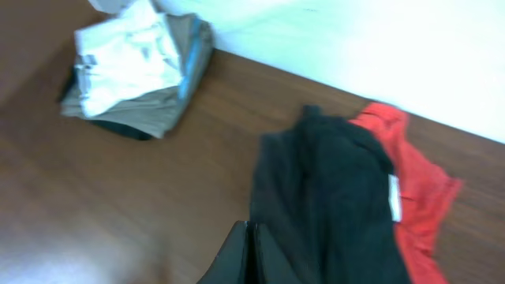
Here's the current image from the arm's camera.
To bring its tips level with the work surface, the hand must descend 29.7 centimetres.
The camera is 39.5 centimetres above the work surface.
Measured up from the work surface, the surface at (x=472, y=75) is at 9.9 centimetres.
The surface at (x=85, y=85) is 6.9 centimetres above the work surface.
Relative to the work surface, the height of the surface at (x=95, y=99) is 5.7 centimetres.
